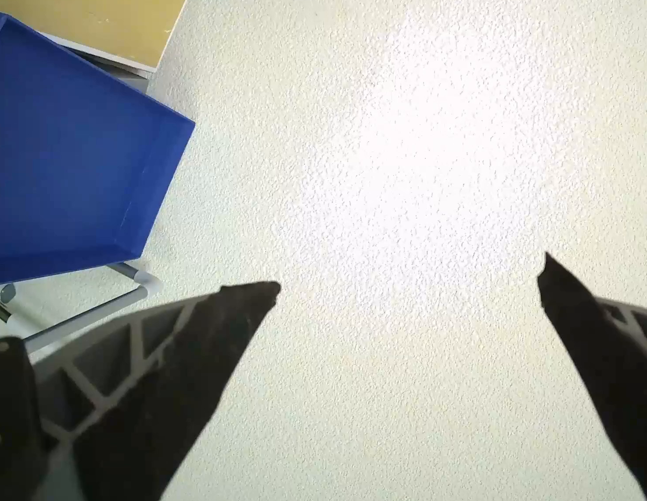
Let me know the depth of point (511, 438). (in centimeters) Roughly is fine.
Point (511, 438) lies at roughly 51 cm from the camera.
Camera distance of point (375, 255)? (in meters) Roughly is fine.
The camera sees point (375, 255) at a depth of 0.50 m.
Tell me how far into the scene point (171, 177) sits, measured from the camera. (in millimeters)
From the viewpoint of this photo, point (171, 177) is 522 mm away.
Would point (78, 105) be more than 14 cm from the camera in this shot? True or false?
true
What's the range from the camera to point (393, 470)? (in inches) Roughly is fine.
Point (393, 470) sits 22 in from the camera.
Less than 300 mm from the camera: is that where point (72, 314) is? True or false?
false
